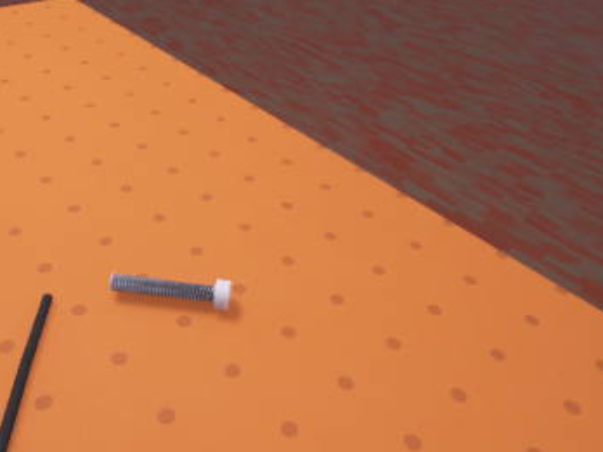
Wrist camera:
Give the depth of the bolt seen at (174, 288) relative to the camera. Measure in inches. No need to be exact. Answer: It's roughly 10 in from the lens.
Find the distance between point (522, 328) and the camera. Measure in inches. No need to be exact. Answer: 12 in.
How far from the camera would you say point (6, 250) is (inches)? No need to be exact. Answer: Maybe 11 in.
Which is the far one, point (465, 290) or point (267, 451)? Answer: Point (465, 290) is further.
